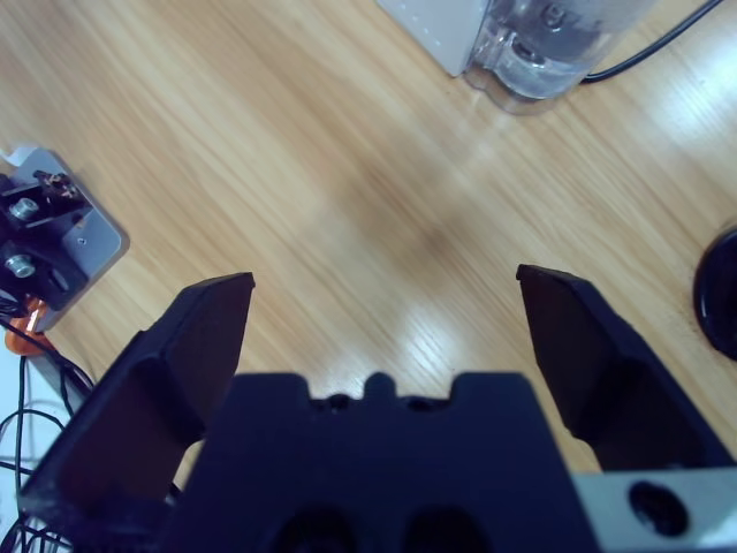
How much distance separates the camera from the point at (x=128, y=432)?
Maybe 2.6 in.
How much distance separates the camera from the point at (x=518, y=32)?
Maybe 7.7 in.
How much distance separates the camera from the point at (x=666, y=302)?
Maybe 10.2 in.
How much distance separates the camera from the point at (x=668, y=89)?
Maybe 10.1 in.
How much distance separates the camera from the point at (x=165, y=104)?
Maybe 10.6 in.
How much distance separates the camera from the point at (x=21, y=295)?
Maybe 9.7 in.
